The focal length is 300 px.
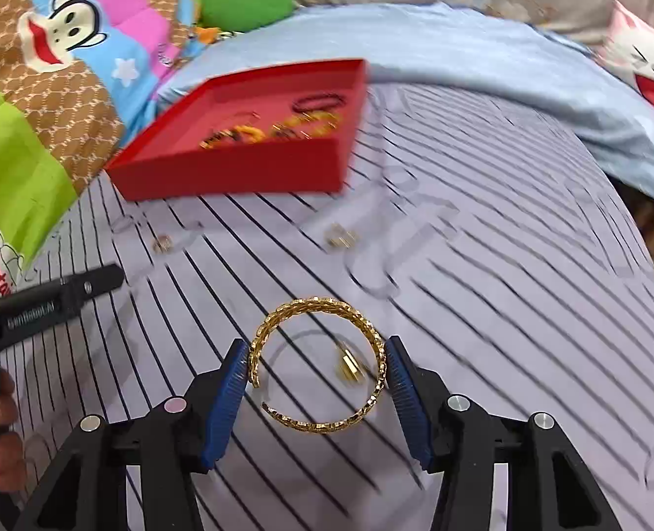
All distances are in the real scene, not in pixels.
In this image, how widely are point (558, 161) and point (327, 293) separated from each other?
280mm

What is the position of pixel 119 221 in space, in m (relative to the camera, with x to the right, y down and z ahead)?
(-0.215, -0.047, 0.261)

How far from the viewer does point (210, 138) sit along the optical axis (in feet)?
1.026

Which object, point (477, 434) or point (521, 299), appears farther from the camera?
point (521, 299)

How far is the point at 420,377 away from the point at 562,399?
0.352ft

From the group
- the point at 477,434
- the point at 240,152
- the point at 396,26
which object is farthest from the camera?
the point at 396,26

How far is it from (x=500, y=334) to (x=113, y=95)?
1.960 feet

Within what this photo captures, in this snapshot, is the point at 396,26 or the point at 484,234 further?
the point at 396,26

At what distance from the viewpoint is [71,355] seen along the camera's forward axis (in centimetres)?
17.0

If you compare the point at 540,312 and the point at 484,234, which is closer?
the point at 540,312

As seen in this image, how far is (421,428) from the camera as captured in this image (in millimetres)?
71

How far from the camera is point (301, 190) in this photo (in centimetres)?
23.3

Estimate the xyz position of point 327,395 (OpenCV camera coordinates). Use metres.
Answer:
(0.000, 0.065, 0.142)

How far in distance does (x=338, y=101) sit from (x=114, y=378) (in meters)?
0.369

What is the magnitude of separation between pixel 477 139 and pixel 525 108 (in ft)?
0.552

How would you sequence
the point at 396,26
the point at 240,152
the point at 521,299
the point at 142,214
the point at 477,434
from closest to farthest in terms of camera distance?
1. the point at 477,434
2. the point at 521,299
3. the point at 240,152
4. the point at 142,214
5. the point at 396,26

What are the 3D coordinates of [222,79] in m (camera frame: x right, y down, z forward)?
(-0.156, -0.284, 0.380)

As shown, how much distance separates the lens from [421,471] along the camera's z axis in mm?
112

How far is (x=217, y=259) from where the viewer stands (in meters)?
0.207

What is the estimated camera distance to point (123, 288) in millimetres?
204

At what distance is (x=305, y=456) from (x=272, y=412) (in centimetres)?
2.9

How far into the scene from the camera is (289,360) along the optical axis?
0.515 ft

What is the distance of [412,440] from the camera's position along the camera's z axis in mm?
76
